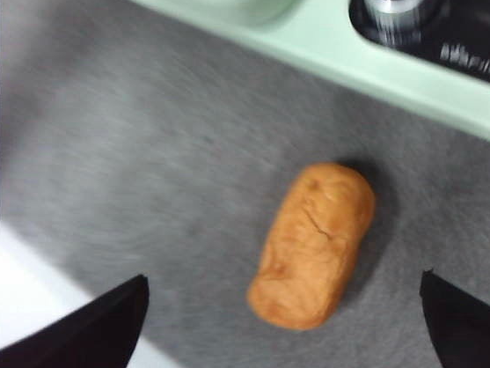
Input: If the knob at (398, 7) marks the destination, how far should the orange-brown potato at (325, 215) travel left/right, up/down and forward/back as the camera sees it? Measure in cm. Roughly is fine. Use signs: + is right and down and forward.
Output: [3, -9, -3]
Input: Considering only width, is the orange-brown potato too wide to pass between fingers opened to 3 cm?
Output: yes
